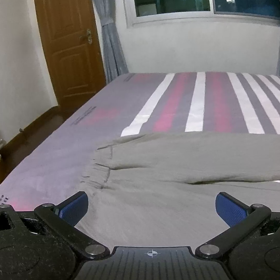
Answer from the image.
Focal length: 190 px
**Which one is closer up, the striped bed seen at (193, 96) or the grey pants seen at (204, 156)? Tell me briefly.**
The closer one is the grey pants.

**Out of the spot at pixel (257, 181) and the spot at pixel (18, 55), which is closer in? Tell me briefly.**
The spot at pixel (257, 181), by the look of it.

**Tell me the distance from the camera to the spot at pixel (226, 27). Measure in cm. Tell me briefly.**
Roughly 151 cm.

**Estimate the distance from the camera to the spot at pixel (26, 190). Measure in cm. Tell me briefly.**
Maybe 47 cm.

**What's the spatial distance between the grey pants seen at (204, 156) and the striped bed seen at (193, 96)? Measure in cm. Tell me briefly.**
Around 44 cm, point to point.

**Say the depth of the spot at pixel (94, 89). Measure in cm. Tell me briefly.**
223 cm.

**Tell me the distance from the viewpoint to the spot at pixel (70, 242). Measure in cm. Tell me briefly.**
About 6 cm.

